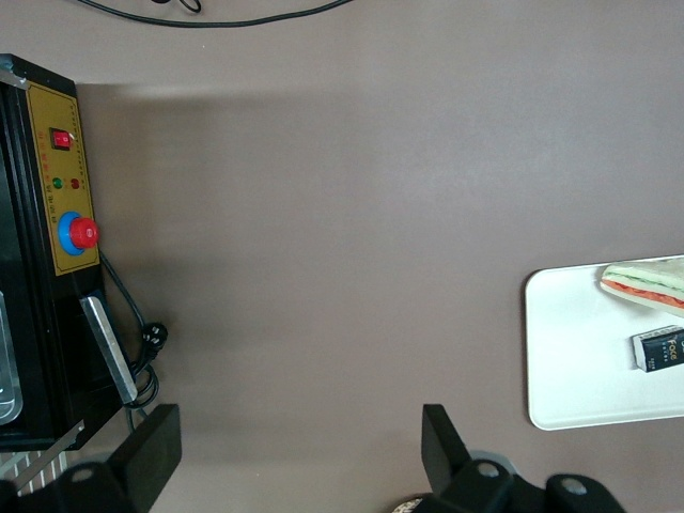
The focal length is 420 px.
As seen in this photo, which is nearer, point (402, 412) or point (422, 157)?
point (422, 157)

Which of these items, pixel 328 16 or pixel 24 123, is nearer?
pixel 24 123

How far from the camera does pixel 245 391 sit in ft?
2.042

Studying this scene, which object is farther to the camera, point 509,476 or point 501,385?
point 501,385

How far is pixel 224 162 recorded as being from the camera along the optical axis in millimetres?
570

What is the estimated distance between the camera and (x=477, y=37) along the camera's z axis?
1.833ft

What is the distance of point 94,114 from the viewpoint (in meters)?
0.551

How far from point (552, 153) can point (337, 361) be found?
1.421ft

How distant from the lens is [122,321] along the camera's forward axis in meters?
0.593

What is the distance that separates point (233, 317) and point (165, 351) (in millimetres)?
114

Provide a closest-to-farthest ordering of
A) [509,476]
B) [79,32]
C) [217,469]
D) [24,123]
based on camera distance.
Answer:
[509,476]
[24,123]
[79,32]
[217,469]

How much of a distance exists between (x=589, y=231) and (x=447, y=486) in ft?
2.027

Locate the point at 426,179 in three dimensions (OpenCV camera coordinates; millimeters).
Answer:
(116, -117, 584)

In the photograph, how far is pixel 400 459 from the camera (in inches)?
25.66

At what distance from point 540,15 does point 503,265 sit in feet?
1.131

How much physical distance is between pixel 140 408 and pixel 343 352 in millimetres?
312

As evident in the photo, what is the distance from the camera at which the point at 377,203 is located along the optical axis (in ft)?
1.930

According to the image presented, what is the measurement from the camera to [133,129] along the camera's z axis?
0.558 metres

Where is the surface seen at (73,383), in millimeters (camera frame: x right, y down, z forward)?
(-320, 143, 485)

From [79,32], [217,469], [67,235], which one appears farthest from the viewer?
[217,469]

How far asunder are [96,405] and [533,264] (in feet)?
2.067

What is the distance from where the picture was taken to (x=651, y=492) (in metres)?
0.677

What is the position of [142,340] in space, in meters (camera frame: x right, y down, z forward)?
(-0.288, 0.112, 0.588)
